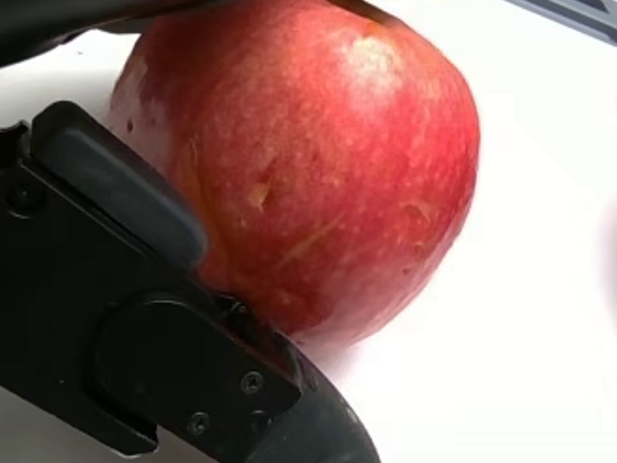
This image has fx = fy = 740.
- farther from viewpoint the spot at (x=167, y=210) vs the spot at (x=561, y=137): The spot at (x=561, y=137)
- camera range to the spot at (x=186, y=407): 4.1 inches
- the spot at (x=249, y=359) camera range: 4.0 inches
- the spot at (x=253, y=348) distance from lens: 4.1 inches
